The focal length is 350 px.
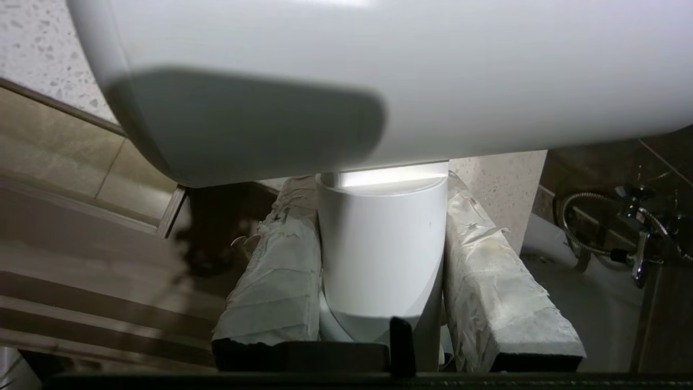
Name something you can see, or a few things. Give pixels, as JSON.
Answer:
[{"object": "hair dryer", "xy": [379, 81]}]

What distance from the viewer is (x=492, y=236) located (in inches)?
4.19
